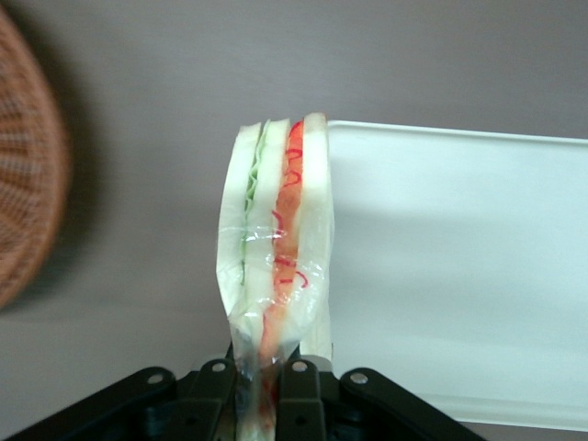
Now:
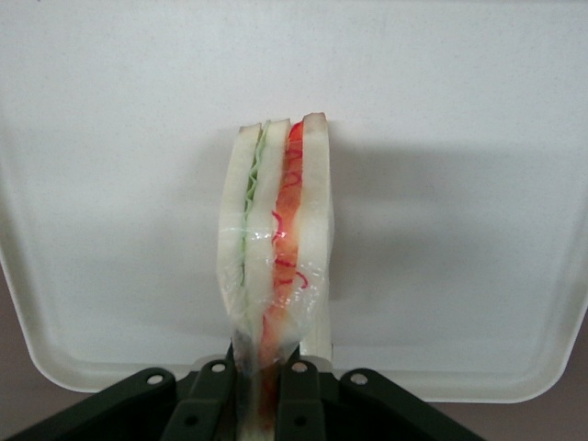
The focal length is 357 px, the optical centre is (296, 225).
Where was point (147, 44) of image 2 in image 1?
[423, 166]
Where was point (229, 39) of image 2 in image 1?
[476, 166]
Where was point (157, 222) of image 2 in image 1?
[398, 281]
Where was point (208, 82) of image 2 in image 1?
[457, 191]
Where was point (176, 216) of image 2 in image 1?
[413, 277]
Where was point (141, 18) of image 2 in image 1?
[423, 151]
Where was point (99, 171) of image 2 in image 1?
[367, 243]
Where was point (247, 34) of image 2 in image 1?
[489, 164]
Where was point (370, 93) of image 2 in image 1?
[562, 204]
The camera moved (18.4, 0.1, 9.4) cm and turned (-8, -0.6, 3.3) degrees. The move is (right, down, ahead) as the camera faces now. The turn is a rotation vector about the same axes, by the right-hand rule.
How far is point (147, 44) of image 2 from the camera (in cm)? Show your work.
Match in image 1: (423, 166)
Lens distortion: small
With the camera's turn undone = (423, 166) rotated by (8, 0.6, -3.3) degrees = (427, 105)
Shift in x = 427 - 147 = 280 px
Pixels from centre = 427 - 296 = 131 px
Depth = (focal length × move right - pixels from centre × move ahead) / shift = (357 × 18.4 - 131 × 9.4) / 280 = (6568.8 - 1231.4) / 280 = 5337.4 / 280 = 19.1 cm
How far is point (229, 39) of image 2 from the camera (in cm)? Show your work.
Match in image 1: (476, 166)
Lens distortion: small
With the camera's turn undone = (476, 166) rotated by (8, 0.6, -3.3) degrees = (482, 102)
Shift in x = 482 - 229 = 253 px
Pixels from centre = 482 - 296 = 186 px
Depth = (focal length × move right - pixels from centre × move ahead) / shift = (357 × 18.4 - 186 × 9.4) / 253 = (6568.8 - 1748.4) / 253 = 4820.4 / 253 = 19.1 cm
